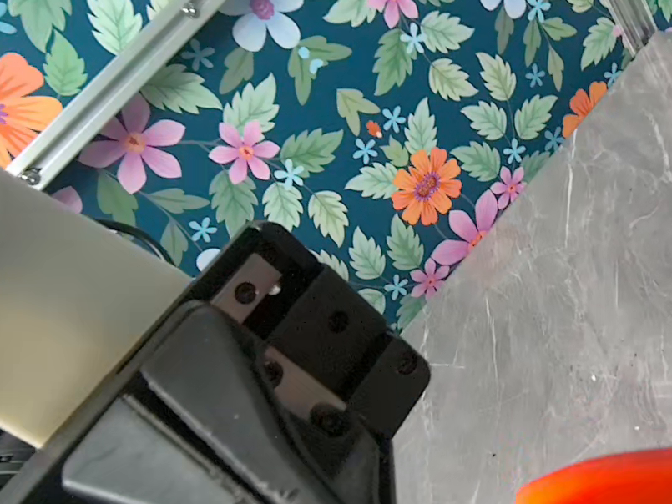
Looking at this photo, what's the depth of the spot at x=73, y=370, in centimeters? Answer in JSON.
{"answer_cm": 16.4}
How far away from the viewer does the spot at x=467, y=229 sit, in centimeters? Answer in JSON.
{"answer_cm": 81.7}
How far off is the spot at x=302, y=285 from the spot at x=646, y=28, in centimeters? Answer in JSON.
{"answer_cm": 78.6}
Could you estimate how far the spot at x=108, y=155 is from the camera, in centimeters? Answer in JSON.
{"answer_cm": 70.9}
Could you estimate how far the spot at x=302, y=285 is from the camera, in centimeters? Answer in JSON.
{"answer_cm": 18.1}
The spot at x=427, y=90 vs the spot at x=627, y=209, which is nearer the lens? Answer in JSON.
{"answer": "spot at x=627, y=209"}
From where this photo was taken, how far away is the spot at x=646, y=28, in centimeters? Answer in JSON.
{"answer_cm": 74.3}
